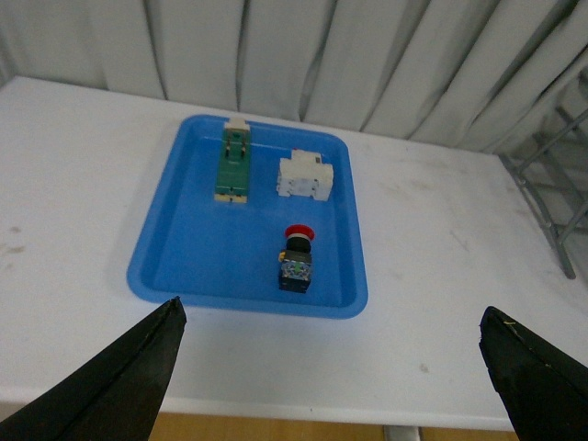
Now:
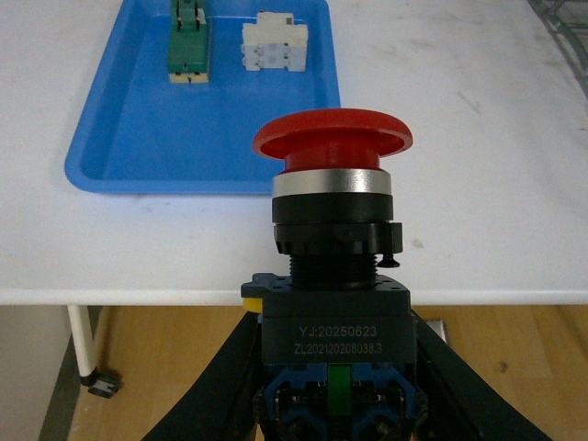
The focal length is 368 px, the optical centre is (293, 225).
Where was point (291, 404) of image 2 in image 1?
moved
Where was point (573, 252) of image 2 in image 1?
hidden
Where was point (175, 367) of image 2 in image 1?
out of view
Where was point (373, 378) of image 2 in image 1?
moved
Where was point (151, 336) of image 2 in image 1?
hidden
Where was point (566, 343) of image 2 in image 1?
out of view
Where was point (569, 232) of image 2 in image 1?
hidden
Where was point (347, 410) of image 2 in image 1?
out of view
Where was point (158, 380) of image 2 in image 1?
out of view
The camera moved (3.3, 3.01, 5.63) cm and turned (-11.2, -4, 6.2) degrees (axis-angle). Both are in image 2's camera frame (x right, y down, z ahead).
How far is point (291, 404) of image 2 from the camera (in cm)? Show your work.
Match in image 1: it moved, so can't triangulate
Estimated depth: about 7.2 cm
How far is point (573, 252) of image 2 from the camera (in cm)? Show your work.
Match in image 1: hidden, so can't triangulate
Estimated depth: about 35.9 cm
